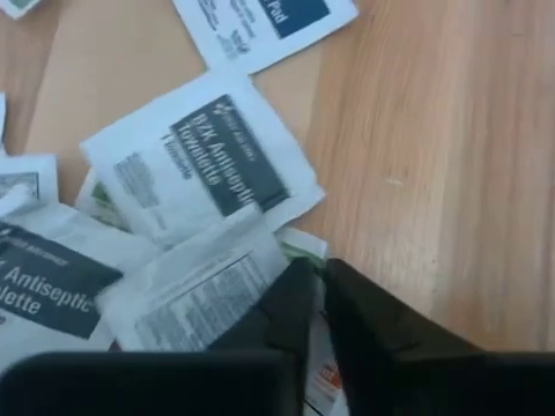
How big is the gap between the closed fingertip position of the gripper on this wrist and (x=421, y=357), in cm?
5.5

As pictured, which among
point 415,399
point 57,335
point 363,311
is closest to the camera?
point 415,399

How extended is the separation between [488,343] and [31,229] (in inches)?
5.30

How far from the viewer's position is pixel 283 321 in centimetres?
6.8

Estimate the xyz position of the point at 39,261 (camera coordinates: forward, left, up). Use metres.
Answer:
(0.103, 0.065, -0.015)

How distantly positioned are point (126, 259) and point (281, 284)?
4.7cm

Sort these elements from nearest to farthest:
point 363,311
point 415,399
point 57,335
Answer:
1. point 415,399
2. point 363,311
3. point 57,335

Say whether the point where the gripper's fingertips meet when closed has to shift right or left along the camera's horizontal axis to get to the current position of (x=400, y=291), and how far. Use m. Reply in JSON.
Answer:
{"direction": "right", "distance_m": 0.024}

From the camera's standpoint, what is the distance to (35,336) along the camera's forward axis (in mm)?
99

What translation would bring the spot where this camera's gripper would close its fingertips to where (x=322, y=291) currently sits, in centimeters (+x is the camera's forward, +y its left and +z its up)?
(-0.4, 0.0, -0.5)

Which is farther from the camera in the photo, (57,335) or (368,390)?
(57,335)

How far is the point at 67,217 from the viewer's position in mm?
107

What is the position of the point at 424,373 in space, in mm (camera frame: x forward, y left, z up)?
(48, -19, -22)

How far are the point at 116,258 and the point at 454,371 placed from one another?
9.1 centimetres

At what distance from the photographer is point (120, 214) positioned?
113 mm

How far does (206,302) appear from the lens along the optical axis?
102mm

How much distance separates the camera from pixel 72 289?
0.101m

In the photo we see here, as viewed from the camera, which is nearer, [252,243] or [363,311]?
[363,311]

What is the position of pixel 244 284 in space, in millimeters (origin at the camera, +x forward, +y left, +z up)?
(104, 9, -21)

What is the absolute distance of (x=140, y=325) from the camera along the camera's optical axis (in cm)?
10.0

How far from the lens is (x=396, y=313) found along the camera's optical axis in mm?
71

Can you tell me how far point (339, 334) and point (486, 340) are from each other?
51 mm

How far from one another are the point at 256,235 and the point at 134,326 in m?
0.040

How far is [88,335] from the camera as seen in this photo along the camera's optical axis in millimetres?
99

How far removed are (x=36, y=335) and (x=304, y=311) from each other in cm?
7.4

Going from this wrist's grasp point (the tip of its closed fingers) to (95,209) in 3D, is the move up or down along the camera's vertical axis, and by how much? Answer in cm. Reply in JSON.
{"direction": "up", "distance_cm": 1.8}

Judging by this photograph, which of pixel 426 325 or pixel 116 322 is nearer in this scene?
pixel 426 325
